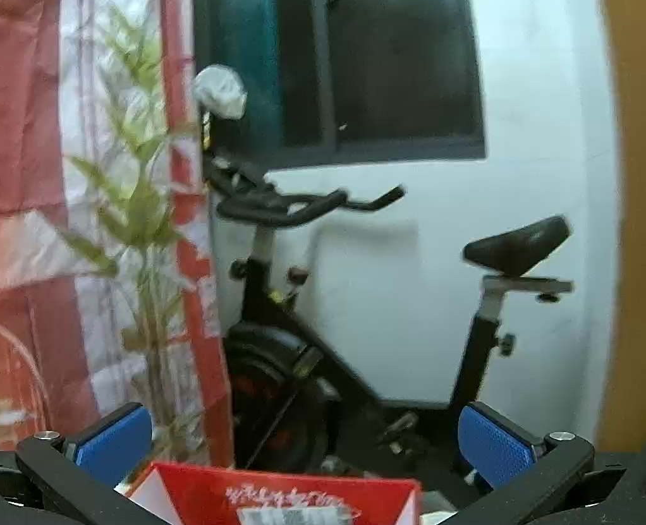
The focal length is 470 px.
Question: Does the camera see point (96, 512) at a greater distance than the red cardboard box at (201, 492)?
Answer: No

Question: What's the depth of point (497, 342) in this frame? I need it in metres.
Answer: 0.980 m

Question: Can you tell if point (105, 359) is more than 2.1 m away from the camera?
Answer: No

Question: In three-dimensional space, how far apart are point (96, 512) and the red cardboard box at (201, 492)? I need it in metres.
Answer: 0.500 m

Question: Of point (523, 43) and point (531, 279), which lies nearer to the camera?
Answer: Point (531, 279)

Question: What is the true 3D distance from point (497, 342) to point (195, 164)? I need it in metres.
Answer: 0.806 m

Question: Determine whether point (251, 316) or point (195, 164) is closer to the camera.
Answer: Point (195, 164)

